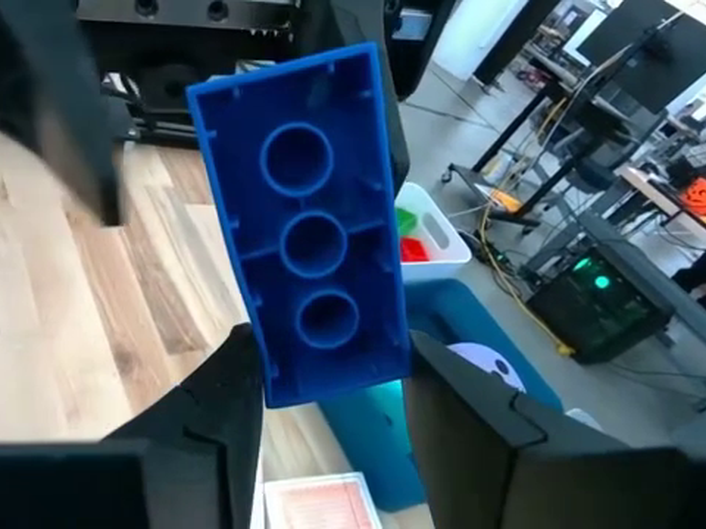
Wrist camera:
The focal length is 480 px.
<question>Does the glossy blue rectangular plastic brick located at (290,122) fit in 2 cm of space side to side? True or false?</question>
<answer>False.</answer>
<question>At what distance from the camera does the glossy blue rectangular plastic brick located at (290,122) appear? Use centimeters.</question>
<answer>The depth is 8.2 cm.</answer>
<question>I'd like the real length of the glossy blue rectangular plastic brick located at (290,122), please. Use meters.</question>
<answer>I'd guess 0.063 m.</answer>
